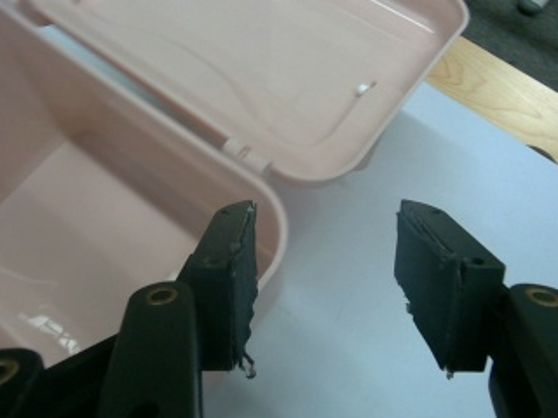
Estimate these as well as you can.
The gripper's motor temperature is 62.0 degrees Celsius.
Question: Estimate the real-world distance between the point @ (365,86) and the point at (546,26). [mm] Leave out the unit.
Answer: 1311

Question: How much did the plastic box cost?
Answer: I can't tell the price of the box from the photo.

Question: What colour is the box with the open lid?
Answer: The box is pale pink.

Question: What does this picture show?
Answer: Two gripper fingers are held over a table beside a plastic box with its lid open.

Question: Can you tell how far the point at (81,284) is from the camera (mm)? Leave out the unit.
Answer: 267

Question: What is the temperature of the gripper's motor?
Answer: The gripper's motor is at 62.0 degrees Celsius.

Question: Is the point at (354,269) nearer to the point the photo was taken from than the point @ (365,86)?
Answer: no

